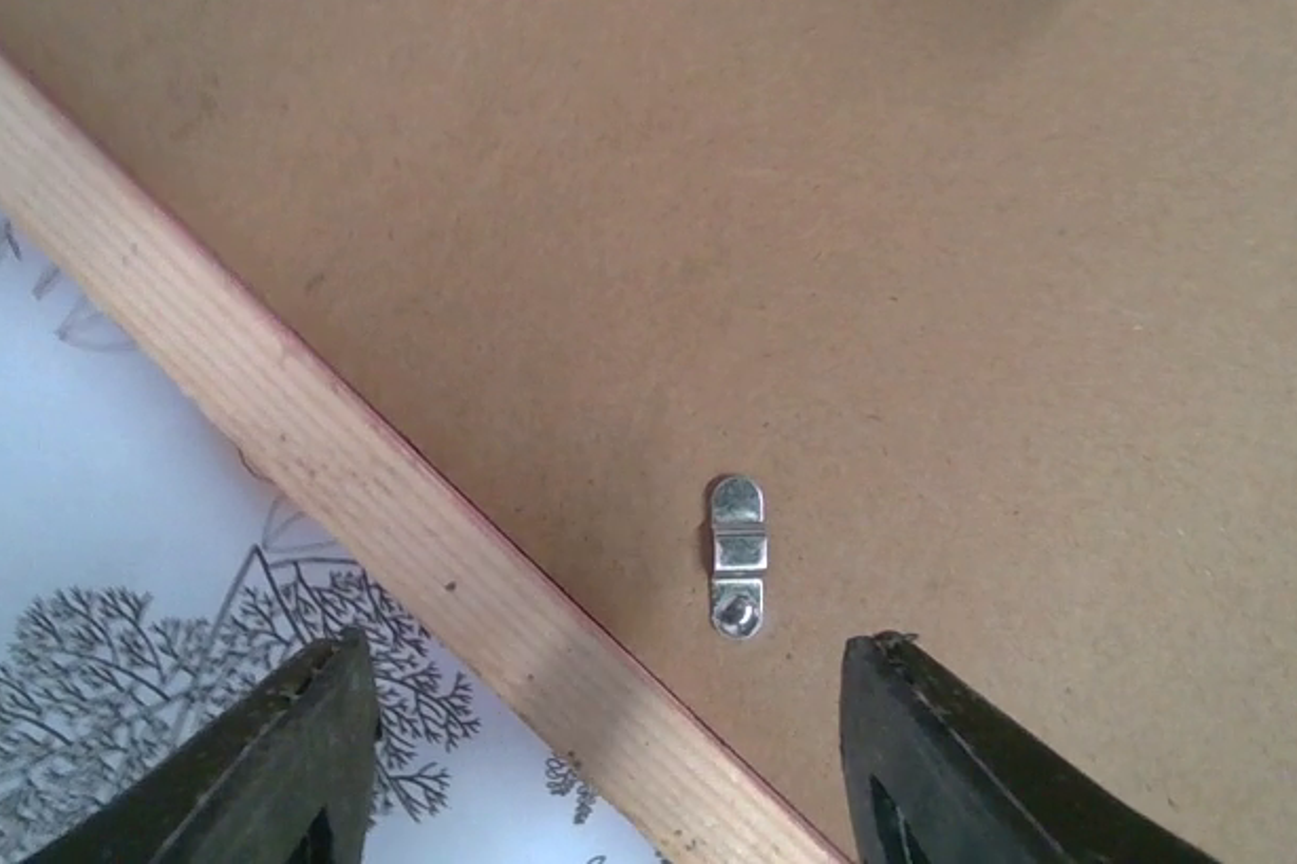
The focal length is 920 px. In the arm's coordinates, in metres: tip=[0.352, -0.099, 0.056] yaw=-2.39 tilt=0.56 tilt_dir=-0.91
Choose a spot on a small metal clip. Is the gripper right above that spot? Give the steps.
Small metal clip: pixel (738, 503)
Spot straight below the gripper: (594, 635)
Error right in the image ≈ 0.022 m
Error up in the image ≈ 0.016 m
Image right, in the arm's axes = (cos(yaw), sin(yaw)) = (cos(-2.39), sin(-2.39)) = (-0.731, -0.683)
Image up, in the arm's axes = (-sin(yaw), cos(yaw)) = (0.683, -0.731)
Move = error right × image right + error up × image up = 0.022 × (-0.731, -0.683) + 0.016 × (0.683, -0.731) = (-0.005, -0.027) m
Goal = tip + move = (0.352, -0.099) + (-0.005, -0.027) = (0.347, -0.126) m
Length of the move = √((-0.005)² + (-0.027)²) = 0.027 m
Lined up (within 0.02 m)? 0.027 ≥ 0.02, so no
